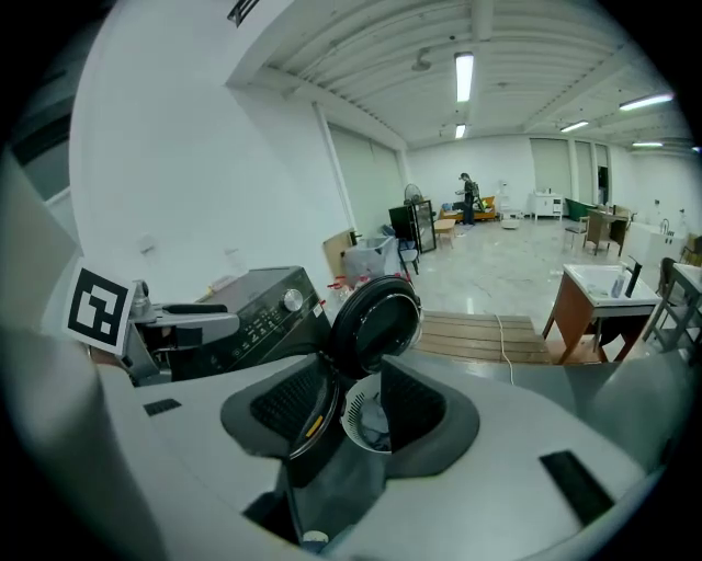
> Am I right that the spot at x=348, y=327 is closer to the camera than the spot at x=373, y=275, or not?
yes
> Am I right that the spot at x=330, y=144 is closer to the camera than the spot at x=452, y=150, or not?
yes
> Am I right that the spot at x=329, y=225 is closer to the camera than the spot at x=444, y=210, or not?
yes
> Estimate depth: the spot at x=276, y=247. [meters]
Its depth is about 1.30 m.
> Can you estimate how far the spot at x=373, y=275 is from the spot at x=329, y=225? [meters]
~0.76 m
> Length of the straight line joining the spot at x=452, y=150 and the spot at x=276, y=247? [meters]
Roughly 5.84 m in a straight line.
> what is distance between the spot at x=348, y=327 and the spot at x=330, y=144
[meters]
Best guess: 2.24 m.
